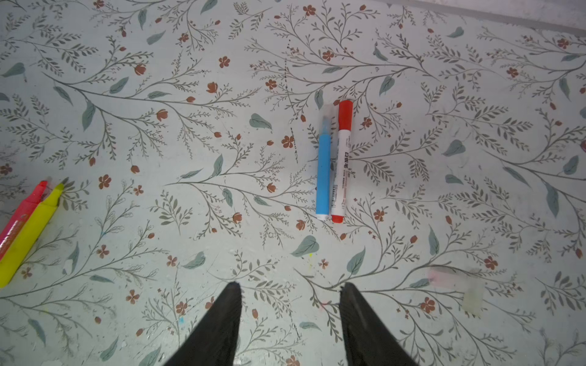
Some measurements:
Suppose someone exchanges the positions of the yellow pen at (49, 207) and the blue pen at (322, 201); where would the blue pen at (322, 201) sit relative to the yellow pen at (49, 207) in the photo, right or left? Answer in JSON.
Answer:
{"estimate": "left"}
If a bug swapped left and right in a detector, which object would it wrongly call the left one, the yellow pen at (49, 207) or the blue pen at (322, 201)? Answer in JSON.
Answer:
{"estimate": "the blue pen"}
